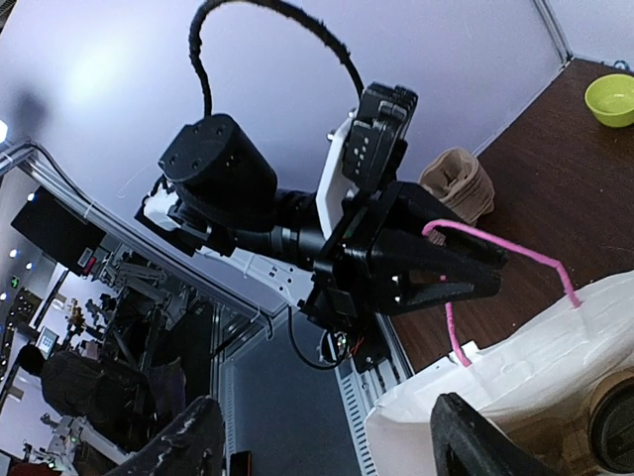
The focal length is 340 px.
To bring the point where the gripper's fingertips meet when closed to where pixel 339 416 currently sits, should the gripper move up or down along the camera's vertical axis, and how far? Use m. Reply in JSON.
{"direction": "down", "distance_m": 0.259}

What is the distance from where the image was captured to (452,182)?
0.547m

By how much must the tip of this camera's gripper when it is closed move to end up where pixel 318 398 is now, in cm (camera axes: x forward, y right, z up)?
(49.4, -0.8, -25.2)

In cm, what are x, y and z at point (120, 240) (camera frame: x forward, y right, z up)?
(64.6, -44.2, -1.1)

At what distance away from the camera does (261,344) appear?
2.711ft

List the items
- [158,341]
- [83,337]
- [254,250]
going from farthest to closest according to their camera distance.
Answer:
[158,341] → [83,337] → [254,250]

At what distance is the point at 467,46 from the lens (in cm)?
56.9

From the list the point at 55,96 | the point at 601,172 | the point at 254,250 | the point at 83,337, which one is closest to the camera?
the point at 254,250

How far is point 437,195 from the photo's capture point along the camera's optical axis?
0.537m

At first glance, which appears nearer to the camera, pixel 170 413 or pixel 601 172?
pixel 601 172

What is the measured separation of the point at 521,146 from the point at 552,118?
0.093 m

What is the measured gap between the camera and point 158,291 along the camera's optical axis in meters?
1.273

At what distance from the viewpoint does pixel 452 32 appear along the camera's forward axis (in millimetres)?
552

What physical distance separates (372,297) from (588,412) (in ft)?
1.046

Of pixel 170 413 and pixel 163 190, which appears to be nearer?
pixel 163 190

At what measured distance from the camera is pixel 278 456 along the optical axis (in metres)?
0.559

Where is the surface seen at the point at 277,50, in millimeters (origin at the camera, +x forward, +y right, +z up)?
(531, -78, 328)

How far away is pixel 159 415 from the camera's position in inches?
102.64

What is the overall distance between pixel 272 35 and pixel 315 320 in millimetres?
502

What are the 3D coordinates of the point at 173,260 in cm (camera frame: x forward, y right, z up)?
(71.5, -33.8, -5.6)

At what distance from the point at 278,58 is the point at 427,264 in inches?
19.92

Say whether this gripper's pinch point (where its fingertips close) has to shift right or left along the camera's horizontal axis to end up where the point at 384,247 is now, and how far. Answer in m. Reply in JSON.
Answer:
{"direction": "right", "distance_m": 0.034}

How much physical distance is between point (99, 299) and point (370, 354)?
12.049 ft

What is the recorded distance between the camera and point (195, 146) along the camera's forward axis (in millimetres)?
208

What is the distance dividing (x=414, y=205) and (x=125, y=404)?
2.898 metres

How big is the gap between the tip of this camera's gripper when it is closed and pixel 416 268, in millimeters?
113

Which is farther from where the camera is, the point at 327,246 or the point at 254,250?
the point at 254,250
